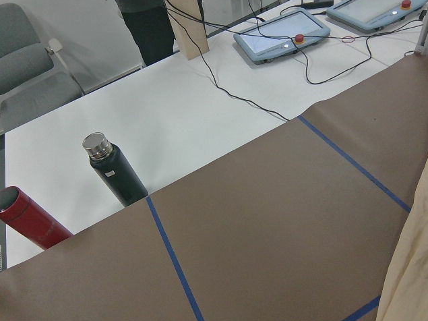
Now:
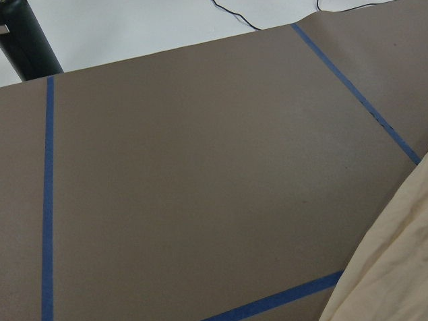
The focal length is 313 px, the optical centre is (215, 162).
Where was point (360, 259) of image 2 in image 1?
[388, 286]
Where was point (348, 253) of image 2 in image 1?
[380, 283]
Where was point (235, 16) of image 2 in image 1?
[247, 102]
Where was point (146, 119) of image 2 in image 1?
[224, 216]
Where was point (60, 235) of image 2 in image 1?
[201, 309]
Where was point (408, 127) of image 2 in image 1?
[398, 185]
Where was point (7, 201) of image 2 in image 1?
[158, 294]
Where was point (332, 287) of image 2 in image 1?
[376, 307]
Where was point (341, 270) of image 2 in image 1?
[378, 296]
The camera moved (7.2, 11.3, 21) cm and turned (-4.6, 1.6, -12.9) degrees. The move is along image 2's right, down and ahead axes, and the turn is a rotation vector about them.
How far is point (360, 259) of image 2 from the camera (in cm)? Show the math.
In image 1: (388, 286)
Lens distortion: small
Corrected for the turn = (388, 286) rotated by (4.6, -1.6, 12.9) degrees = (344, 289)
Disparity in y = 289 - 259 = 30 px
Pixels from centre = 289 - 162 = 127 px
Depth = (focal length * move down - pixels from centre * move ahead) / disparity = (313 * 11.3 - 127 * 21) / 30 = (3536.9 - 2667) / 30 = 869.9 / 30 = 29.0 cm
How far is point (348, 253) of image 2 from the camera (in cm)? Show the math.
In image 1: (380, 283)
Lens distortion: small
Corrected for the turn = (380, 283) rotated by (4.6, -1.6, 12.9) degrees = (337, 285)
Disparity in y = 285 - 253 = 32 px
Pixels from centre = 285 - 162 = 123 px
Depth = (focal length * move down - pixels from centre * move ahead) / disparity = (313 * 11.3 - 123 * 21) / 32 = (3536.9 - 2583) / 32 = 953.9 / 32 = 29.8 cm
